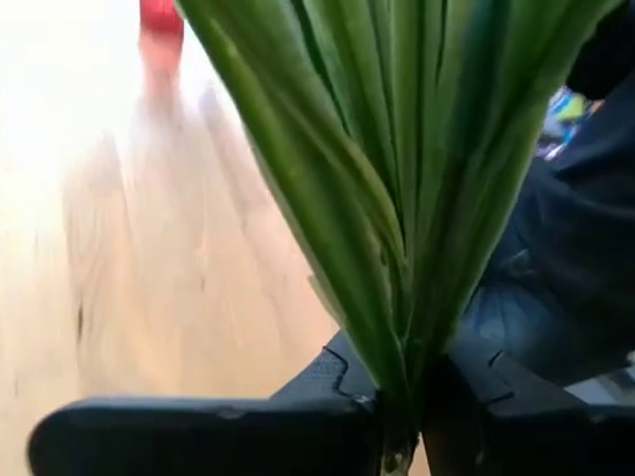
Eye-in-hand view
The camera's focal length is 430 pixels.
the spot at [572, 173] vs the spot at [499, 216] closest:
The spot at [499, 216]
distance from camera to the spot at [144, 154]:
45.0cm
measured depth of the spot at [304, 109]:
6.3cm
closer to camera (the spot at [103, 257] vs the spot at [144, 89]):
The spot at [103, 257]
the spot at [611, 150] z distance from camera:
55.0cm
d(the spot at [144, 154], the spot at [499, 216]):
44.1cm
